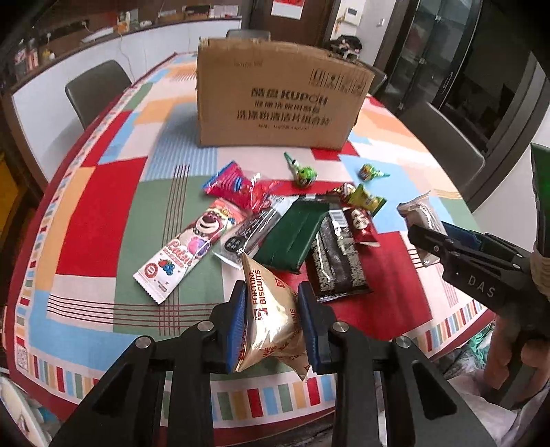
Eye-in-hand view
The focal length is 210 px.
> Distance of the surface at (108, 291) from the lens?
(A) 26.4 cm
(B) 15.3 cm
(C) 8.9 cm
B
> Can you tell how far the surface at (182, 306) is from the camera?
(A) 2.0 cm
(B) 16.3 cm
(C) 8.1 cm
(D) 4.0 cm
B
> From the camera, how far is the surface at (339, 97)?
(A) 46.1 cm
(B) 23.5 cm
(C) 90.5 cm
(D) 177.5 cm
B
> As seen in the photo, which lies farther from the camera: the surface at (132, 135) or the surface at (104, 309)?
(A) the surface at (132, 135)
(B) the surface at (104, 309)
A
